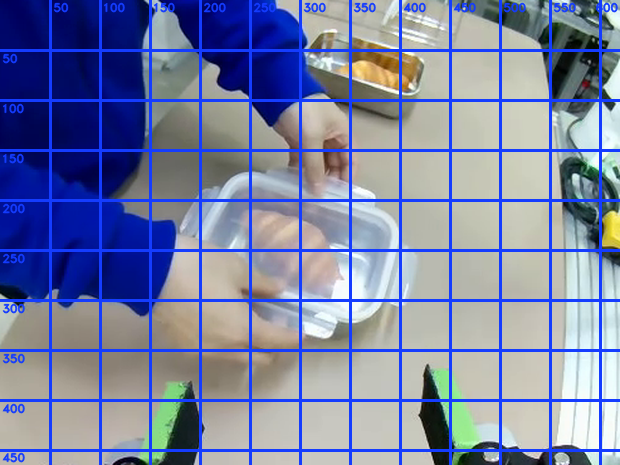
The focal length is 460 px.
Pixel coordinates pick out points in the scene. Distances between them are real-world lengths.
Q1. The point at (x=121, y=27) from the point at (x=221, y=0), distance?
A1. 11.3 centimeters

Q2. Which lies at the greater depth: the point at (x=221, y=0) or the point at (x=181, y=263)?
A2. The point at (x=221, y=0)

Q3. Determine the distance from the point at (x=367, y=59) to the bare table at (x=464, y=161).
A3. 24.0 centimeters

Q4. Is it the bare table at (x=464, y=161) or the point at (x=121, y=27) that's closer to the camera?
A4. The point at (x=121, y=27)

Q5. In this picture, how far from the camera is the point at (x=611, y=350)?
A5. 63.9 centimeters

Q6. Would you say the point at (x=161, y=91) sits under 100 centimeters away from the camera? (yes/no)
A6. No

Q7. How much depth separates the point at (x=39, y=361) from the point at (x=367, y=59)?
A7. 32.8 centimeters

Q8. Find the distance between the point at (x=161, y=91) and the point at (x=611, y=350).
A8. 205.1 centimeters

